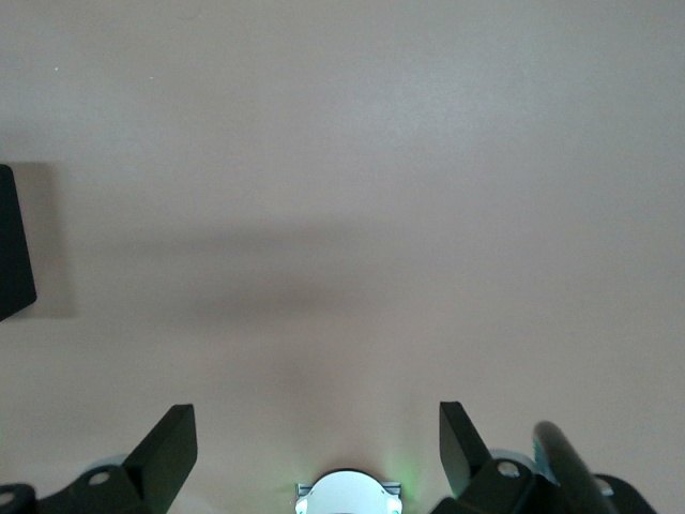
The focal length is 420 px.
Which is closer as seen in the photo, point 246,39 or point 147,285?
point 246,39

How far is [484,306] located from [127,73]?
0.631m

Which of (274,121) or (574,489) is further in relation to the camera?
(274,121)

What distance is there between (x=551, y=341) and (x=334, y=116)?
48.3 centimetres

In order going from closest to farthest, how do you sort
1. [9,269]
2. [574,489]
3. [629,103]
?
1. [574,489]
2. [629,103]
3. [9,269]

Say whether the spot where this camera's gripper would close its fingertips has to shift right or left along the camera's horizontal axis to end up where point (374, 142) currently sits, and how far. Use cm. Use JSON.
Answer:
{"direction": "right", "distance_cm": 5.2}

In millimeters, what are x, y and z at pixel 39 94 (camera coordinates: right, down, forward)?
(-447, -239, 599)

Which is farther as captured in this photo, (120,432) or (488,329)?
(120,432)

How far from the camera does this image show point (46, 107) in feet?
1.980

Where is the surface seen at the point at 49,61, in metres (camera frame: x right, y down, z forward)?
(-0.423, -0.282, 0.588)

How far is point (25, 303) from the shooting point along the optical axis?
0.647 m

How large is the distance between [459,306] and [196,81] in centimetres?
51.3

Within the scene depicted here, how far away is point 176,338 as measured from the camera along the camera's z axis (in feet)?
2.240

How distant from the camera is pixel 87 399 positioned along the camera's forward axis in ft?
2.357

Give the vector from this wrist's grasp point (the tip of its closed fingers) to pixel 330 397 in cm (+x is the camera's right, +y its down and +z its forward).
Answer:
(-1.4, 17.4, 53.2)

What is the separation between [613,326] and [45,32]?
3.102 feet

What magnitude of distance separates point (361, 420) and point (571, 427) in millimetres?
352

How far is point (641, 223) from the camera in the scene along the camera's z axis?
60.4cm

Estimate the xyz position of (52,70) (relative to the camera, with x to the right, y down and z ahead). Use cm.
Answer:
(-42.1, -27.1, 59.0)

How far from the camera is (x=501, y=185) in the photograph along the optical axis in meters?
0.601

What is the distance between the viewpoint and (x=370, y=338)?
2.188ft

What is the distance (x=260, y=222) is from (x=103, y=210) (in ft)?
0.810

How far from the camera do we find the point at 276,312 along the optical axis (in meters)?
0.663

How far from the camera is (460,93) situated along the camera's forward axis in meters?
0.574

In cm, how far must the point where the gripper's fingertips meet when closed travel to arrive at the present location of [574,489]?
9.2

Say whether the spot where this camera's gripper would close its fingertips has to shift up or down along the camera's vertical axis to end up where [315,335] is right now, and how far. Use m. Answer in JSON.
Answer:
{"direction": "down", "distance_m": 0.065}

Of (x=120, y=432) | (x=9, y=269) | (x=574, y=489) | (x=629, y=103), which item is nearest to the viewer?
(x=574, y=489)
